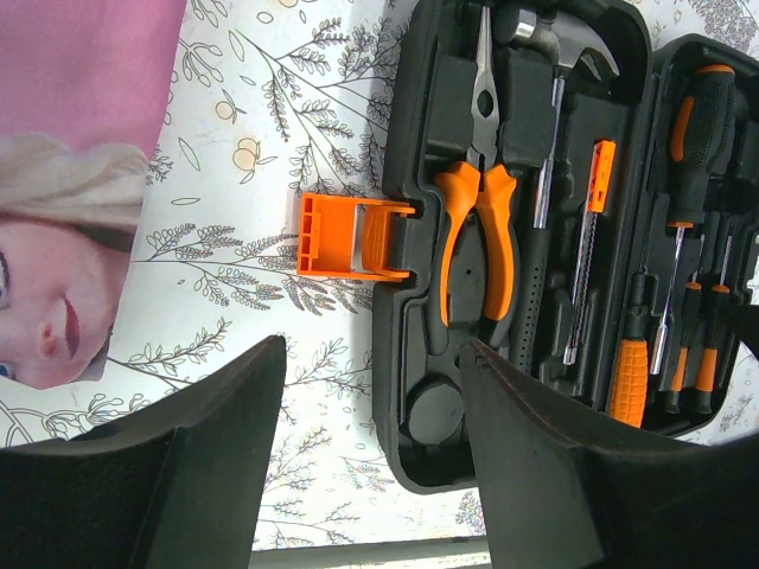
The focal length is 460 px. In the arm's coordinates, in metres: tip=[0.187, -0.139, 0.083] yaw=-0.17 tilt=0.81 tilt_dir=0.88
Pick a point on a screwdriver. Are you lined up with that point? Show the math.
Screwdriver: pixel (715, 328)
Going straight down, the gripper lands at: (298, 302)
Gap right in the image: about 0.304 m
Gap up in the image: about -0.047 m
Image right, in the arm's axes = (cos(yaw), sin(yaw)) = (cos(-0.17), sin(-0.17)) = (0.986, -0.169)
Image up, in the arm's axes = (-sin(yaw), cos(yaw)) = (0.169, 0.986)
Move = gap right * image right + gap up * image up = 0.304 * (0.986, -0.169) + (-0.047) * (0.169, 0.986) = (0.292, -0.098) m
New position = tip + move = (0.187, -0.139) + (0.292, -0.098) = (0.479, -0.237) m
Length of the move = sqrt(0.292^2 + (-0.098)^2) = 0.308 m
Lined up (within 0.02 m)? 0.308 >= 0.02, so no
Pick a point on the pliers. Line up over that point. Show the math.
Pliers: pixel (478, 183)
Going straight down, the gripper lands at: (298, 302)
Gap right in the image: about 0.080 m
Gap up in the image: about 0.054 m
Image right, in the arm's axes = (cos(yaw), sin(yaw)) = (cos(-0.17), sin(-0.17)) = (0.986, -0.169)
Image up, in the arm's axes = (-sin(yaw), cos(yaw)) = (0.169, 0.986)
Move = gap right * image right + gap up * image up = 0.080 * (0.986, -0.169) + 0.054 * (0.169, 0.986) = (0.088, 0.040) m
New position = tip + move = (0.187, -0.139) + (0.088, 0.040) = (0.275, -0.099) m
Length of the move = sqrt(0.088^2 + 0.040^2) = 0.097 m
Already lined up (within 0.02 m)? 0.097 >= 0.02, so no
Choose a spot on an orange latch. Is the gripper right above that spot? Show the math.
Orange latch: pixel (327, 216)
Going straight down, the gripper lands at: (298, 302)
Gap right in the image: about 0.012 m
Gap up in the image: about 0.039 m
Image right, in the arm's axes = (cos(yaw), sin(yaw)) = (cos(-0.17), sin(-0.17)) = (0.986, -0.169)
Image up, in the arm's axes = (-sin(yaw), cos(yaw)) = (0.169, 0.986)
Move = gap right * image right + gap up * image up = 0.012 * (0.986, -0.169) + 0.039 * (0.169, 0.986) = (0.018, 0.036) m
New position = tip + move = (0.187, -0.139) + (0.018, 0.036) = (0.205, -0.103) m
Length of the move = sqrt(0.018^2 + 0.036^2) = 0.040 m
Lined up (within 0.02 m)? 0.040 >= 0.02, so no
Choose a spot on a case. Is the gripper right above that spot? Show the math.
Case: pixel (629, 109)
Going straight down, the gripper lands at: (298, 302)
Gap right in the image: about 0.180 m
Gap up in the image: about 0.095 m
Image right, in the arm's axes = (cos(yaw), sin(yaw)) = (cos(-0.17), sin(-0.17)) = (0.986, -0.169)
Image up, in the arm's axes = (-sin(yaw), cos(yaw)) = (0.169, 0.986)
Move = gap right * image right + gap up * image up = 0.180 * (0.986, -0.169) + 0.095 * (0.169, 0.986) = (0.194, 0.063) m
New position = tip + move = (0.187, -0.139) + (0.194, 0.063) = (0.381, -0.076) m
Length of the move = sqrt(0.194^2 + 0.063^2) = 0.204 m
Lined up (within 0.02 m)? 0.204 >= 0.02, so no
